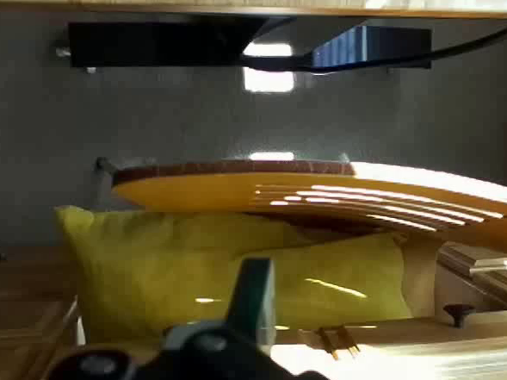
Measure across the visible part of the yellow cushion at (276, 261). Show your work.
Real size ≈ 37.0 cm
Edges: (82, 274), (401, 254)
Size in pixels = sqrt((401 - 82)^2 + (274 - 254)^2) = 320 px
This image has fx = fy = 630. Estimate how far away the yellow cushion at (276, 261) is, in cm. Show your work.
Depth = focal length * real size / size in pixels = 630 * 37.0 / 320 = 72.8 cm
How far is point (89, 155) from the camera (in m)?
1.193
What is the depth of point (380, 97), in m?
1.314
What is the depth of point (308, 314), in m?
0.728
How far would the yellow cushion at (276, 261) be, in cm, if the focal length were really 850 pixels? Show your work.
Depth = focal length * real size / size in pixels = 850 * 37.0 / 320 = 98.3 cm
